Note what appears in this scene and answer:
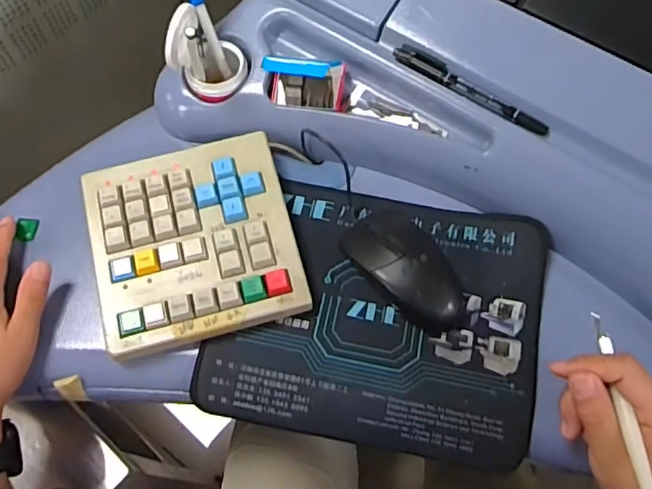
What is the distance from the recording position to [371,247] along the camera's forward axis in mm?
436

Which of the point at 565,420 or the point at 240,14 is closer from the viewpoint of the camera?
the point at 565,420

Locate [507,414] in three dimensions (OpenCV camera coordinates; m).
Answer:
(0.134, 0.126, 0.412)

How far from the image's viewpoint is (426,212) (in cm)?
48.2

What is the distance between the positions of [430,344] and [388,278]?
0.197 ft

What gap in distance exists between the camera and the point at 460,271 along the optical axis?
0.457 metres

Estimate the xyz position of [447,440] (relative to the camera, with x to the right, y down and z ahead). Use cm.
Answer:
(9.1, 14.6, 41.6)

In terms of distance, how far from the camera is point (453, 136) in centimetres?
45.6

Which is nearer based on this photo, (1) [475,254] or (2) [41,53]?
(1) [475,254]

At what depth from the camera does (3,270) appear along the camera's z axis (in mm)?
440

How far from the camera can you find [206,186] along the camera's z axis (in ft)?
1.483

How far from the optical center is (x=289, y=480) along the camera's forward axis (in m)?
0.593

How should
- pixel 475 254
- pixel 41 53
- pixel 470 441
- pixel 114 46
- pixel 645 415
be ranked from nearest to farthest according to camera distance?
pixel 645 415 < pixel 470 441 < pixel 475 254 < pixel 41 53 < pixel 114 46

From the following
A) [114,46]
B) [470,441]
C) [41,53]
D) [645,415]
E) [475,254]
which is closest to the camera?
[645,415]

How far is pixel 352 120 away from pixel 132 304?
0.233 m

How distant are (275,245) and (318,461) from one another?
0.286 metres

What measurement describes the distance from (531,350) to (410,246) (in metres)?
0.123

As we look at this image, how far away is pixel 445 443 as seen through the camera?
417 mm

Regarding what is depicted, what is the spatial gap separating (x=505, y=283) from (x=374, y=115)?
6.96 inches

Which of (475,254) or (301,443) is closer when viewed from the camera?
(475,254)

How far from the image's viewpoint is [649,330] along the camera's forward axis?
1.450ft

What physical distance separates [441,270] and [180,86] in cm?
28.2

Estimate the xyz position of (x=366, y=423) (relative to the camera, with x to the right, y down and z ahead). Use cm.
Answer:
(3.0, 13.4, 42.0)
